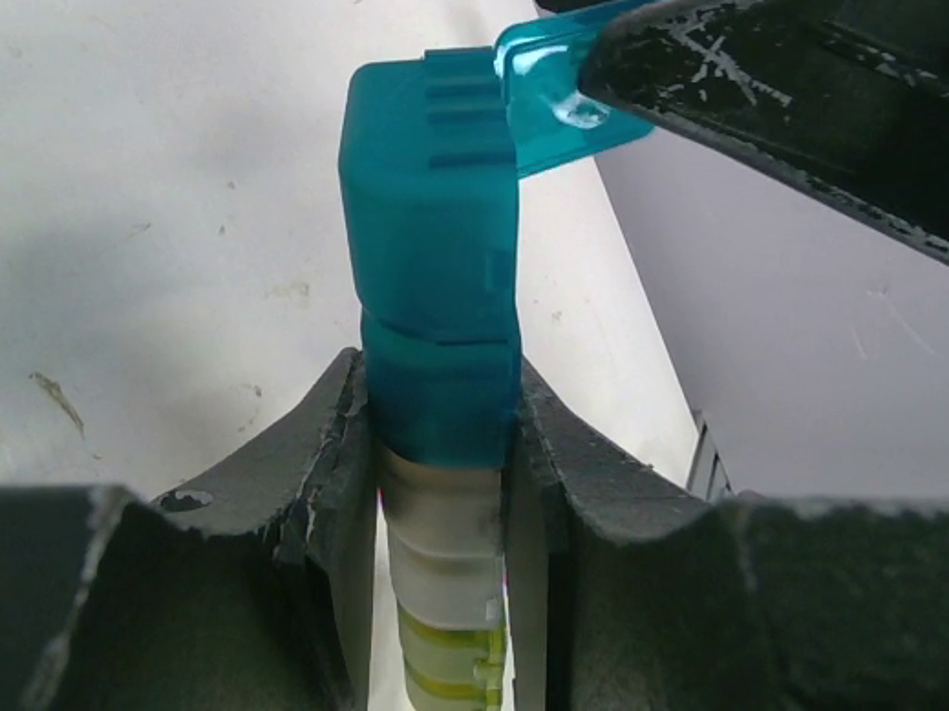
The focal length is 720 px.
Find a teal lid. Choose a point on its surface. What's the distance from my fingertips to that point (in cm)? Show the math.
Where the fingertips would meet: at (443, 366), depth ≈ 14.9 cm
Teal lid: at (445, 134), depth ≈ 8.9 cm
Forward = object depth − fingertip depth = 8.9 − 14.9 = -6.0 cm
Right of the fingertips ≈ 0.0 cm
Down from the fingertips ≈ -3.6 cm
Total distance = √(forward² + right² + down²) = √((-6.0)² + 0.0² + (-3.6)²) = 7.0 cm
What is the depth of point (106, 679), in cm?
3.7
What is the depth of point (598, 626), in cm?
5.4
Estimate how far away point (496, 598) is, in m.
0.140
